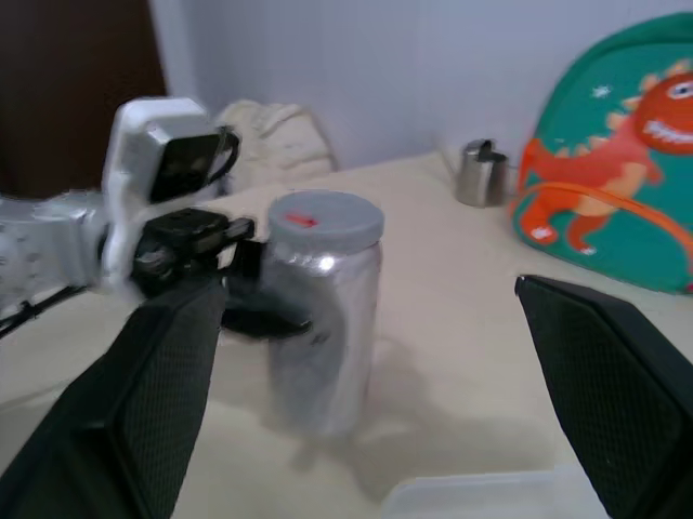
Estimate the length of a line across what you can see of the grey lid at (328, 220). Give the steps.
True size ≈ 6.0 cm
Edge pixels: (268, 215), (383, 226)
Size in the image = √((383 − 268)² + (226 − 215)²) = 116 px
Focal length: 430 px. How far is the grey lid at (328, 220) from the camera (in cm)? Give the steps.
Depth = focal length × true size / size in the image = 430 × 6.0 / 116 = 22.2 cm
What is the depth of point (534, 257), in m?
0.516
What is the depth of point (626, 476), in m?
0.066
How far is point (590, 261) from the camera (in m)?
0.475
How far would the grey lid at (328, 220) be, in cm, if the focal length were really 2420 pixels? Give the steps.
Depth = focal length × true size / size in the image = 2420 × 6.0 / 116 = 125.2 cm
